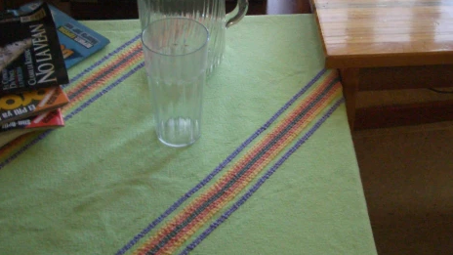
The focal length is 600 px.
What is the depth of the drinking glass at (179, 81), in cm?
74.3
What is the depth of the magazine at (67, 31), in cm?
91.8
